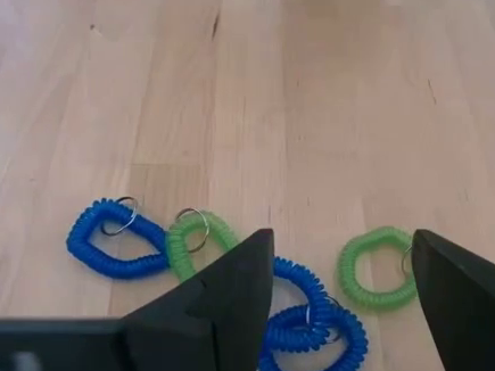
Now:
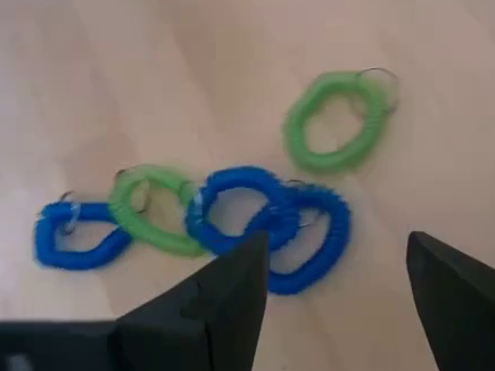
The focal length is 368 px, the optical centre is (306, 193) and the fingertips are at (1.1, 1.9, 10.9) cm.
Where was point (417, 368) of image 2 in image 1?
out of view
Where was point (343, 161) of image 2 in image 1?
[375, 304]
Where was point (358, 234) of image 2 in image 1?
out of view
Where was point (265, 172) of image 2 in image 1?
[314, 277]
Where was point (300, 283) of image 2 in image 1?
out of view
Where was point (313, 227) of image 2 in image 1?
[329, 347]
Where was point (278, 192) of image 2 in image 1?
[318, 298]
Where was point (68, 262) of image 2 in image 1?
[94, 260]
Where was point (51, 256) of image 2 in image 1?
[82, 247]
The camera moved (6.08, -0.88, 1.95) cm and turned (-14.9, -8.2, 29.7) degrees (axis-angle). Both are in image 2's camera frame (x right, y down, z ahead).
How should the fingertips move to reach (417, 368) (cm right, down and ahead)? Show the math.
In image 1: out of view, so can't triangulate
Estimated depth ≈ 16.3 cm
Right of the camera = (x − centre x) × depth / focal length = (417 − 306) × 16.3 / 368 = 4.9 cm
Down from the camera = (y − centre y) × depth / focal length = (368 − 193) × 16.3 / 368 = 7.8 cm
From the fingertips = (right, down, depth) − fingertips = (4.9, 7.8, 16.3) − (1.1, 1.9, 10.9) = (3.8, 5.9, 5.4) cm
Between the fingers? no
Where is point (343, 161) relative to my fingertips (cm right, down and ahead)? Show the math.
In image 1: (375, 304)
Lens distortion: small
Corrected for the turn = (375, 304) rotated by (14.9, 8.2, -29.7) degrees = (449, 149)
Disparity in x = 449 − 343 = 106 px
Pixels from centre = 449 − 306 = 143 px
Depth = (focal length × move right − pixels from centre × move ahead) / disparity = (368 × 6.08 − 143 × 1.95) / 106 = (2237.44 − 278.85) / 106 = 1958.59 / 106 = 18.5 cm
Right of the camera = (x − centre x) × depth / focal length = (343 − 306) × 18.5 / 368 = 1.9 cm
Down from the camera = (y − centre y) × depth / focal length = (161 − 193) × 18.5 / 368 = -1.6 cm
From the fingertips = (right, down, depth) − fingertips = (1.9, -1.6, 18.5) − (1.1, 1.9, 10.9) = (0.8, -3.5, 7.6) cm
Between the fingers? no
